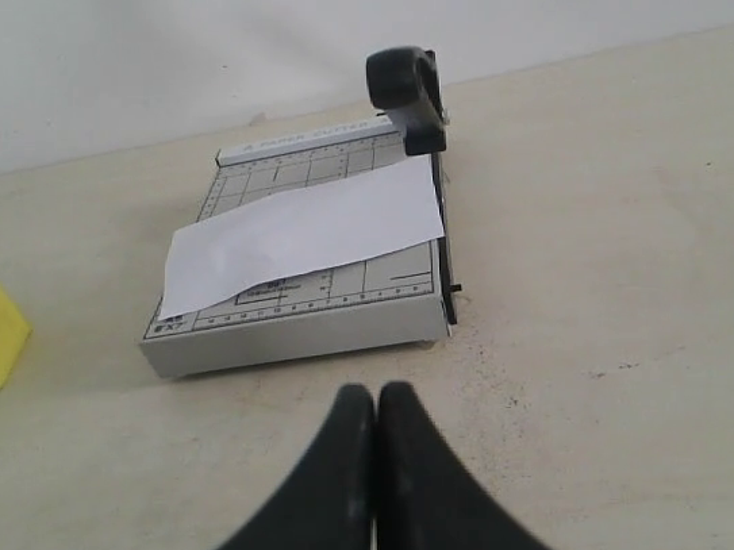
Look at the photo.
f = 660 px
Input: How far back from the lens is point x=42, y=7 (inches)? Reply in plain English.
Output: Point x=42, y=7 has a depth from the camera of 25.2 in.
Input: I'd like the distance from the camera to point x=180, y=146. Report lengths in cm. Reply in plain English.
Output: Seen from the camera, point x=180, y=146 lies at a depth of 70.7 cm.
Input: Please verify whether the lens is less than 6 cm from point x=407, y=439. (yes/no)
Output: No.
